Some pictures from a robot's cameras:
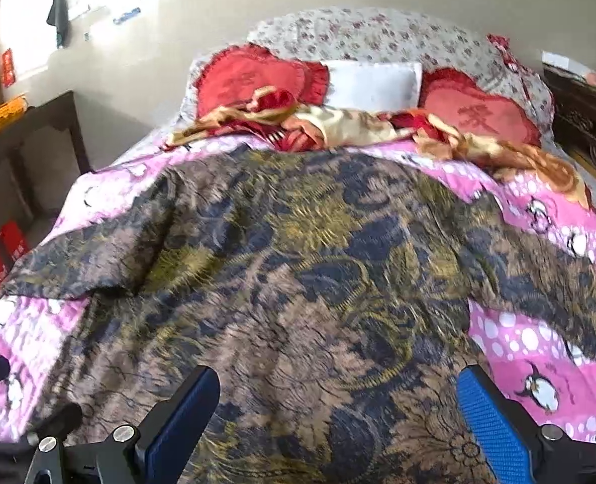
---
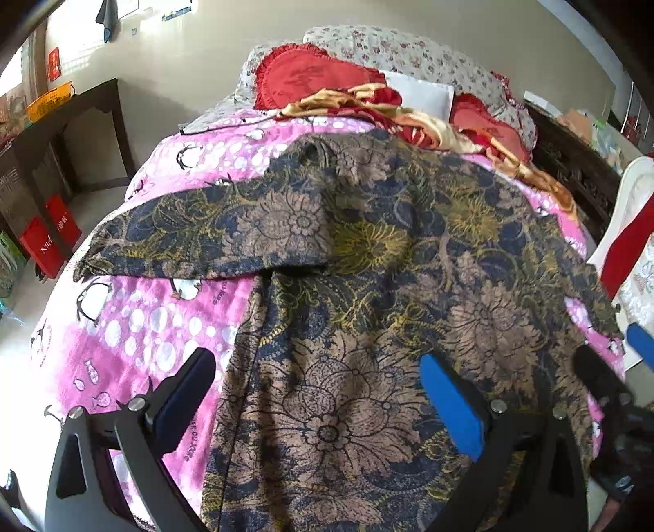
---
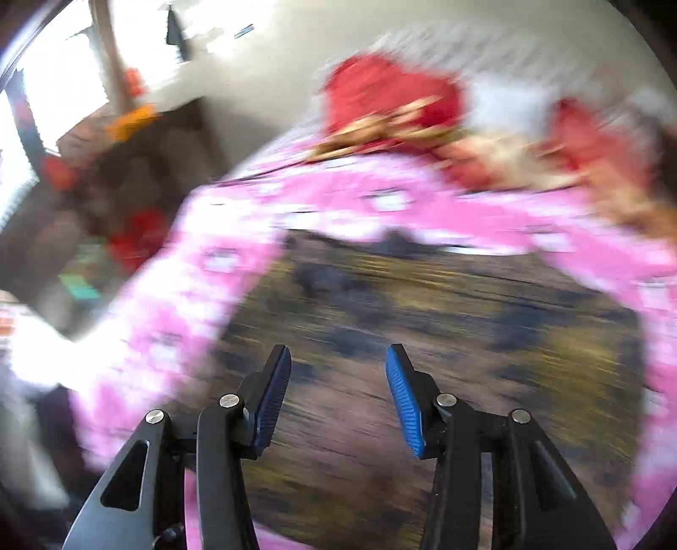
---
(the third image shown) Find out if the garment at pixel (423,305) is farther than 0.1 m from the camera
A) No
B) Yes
B
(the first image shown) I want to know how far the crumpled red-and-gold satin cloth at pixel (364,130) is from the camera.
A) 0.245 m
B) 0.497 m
B
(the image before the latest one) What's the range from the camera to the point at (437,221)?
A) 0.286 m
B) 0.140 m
A
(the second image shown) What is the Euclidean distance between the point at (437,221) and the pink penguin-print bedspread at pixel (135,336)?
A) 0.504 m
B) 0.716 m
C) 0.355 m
C
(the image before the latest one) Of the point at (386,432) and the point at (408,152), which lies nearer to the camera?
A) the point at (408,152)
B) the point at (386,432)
B
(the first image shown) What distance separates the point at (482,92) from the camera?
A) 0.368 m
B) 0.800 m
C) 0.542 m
B
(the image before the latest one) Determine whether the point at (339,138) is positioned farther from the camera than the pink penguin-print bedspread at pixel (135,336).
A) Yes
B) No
A
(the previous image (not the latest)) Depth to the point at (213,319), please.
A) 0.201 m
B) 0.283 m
A
